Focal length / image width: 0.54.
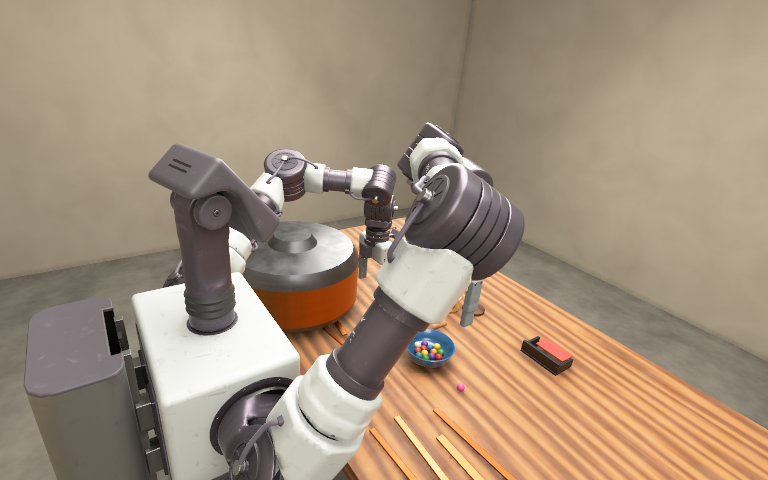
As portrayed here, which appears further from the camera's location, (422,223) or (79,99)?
(79,99)

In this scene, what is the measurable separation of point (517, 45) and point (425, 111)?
101.8cm

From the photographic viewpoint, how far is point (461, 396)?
1148 millimetres

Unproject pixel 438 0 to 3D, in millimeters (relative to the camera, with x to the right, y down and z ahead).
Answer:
(495, -2177, 3883)

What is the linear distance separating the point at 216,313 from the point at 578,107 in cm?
355.2

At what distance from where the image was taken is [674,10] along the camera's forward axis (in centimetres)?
277.8

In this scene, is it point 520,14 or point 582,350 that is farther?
point 520,14

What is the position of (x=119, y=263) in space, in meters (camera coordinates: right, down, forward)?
(-1.950, 0.173, 3.149)

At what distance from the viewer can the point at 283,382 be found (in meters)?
0.568

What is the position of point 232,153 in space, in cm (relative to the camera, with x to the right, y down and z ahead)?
(-119.6, -68.3, 337.3)

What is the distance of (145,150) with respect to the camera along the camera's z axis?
118.85 inches

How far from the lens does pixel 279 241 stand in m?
1.351

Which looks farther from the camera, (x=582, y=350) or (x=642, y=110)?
(x=642, y=110)

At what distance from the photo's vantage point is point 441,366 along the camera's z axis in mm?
1249

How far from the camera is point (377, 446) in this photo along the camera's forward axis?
0.986 metres

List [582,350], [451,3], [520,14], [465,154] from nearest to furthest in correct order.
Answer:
[582,350] < [520,14] < [451,3] < [465,154]

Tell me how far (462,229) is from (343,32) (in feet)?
11.628

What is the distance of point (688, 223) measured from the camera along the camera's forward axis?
2.933 metres

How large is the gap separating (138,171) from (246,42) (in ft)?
3.978

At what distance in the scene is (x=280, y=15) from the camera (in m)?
3.173

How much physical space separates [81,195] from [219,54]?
1.358 m

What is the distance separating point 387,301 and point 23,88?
3138 millimetres

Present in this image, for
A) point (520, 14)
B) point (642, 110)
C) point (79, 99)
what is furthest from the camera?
point (520, 14)
